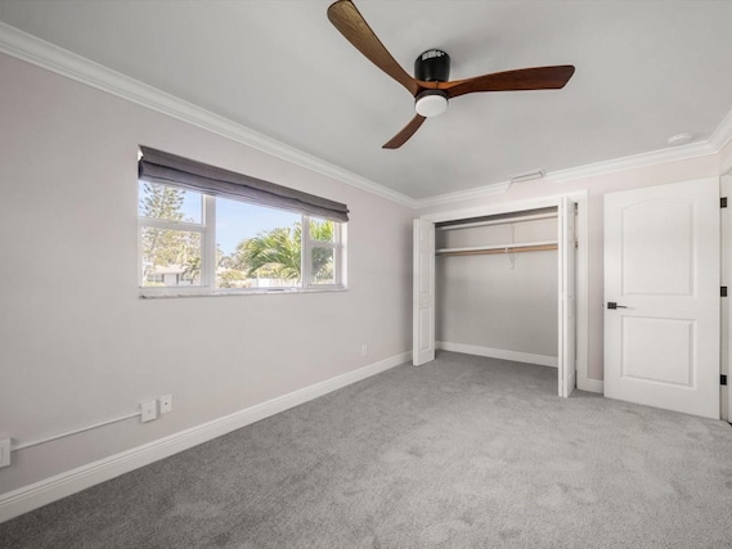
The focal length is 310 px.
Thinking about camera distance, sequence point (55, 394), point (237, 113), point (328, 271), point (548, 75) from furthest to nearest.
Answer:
point (328, 271) > point (237, 113) > point (55, 394) > point (548, 75)

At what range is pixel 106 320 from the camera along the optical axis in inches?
74.7

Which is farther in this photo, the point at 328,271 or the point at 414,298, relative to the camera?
the point at 414,298

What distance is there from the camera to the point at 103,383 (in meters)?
1.89

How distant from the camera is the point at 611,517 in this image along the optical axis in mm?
1481

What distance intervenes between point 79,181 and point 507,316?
185 inches

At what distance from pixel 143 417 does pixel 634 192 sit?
4434mm

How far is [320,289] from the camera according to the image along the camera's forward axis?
324 centimetres

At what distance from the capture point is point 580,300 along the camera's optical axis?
10.7ft

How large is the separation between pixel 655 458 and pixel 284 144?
3.66m

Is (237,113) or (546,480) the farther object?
(237,113)

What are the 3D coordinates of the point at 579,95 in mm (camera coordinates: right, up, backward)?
(1430, 1193, -2009)

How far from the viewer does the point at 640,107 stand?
212cm

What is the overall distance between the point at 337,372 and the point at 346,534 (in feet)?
6.48

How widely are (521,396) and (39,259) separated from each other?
3.79m

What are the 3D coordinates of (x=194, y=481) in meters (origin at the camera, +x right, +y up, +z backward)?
(-1.00, -1.22, -1.85)

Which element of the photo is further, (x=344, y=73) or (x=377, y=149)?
(x=377, y=149)

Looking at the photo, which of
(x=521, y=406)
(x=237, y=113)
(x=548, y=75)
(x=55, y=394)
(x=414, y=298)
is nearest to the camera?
(x=548, y=75)

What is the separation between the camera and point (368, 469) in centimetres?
191

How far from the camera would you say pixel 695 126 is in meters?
2.38

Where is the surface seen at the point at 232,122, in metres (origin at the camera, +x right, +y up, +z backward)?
(-1.04, 1.19, -2.46)

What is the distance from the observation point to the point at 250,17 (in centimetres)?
148

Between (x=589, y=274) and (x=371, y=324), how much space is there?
98.2 inches
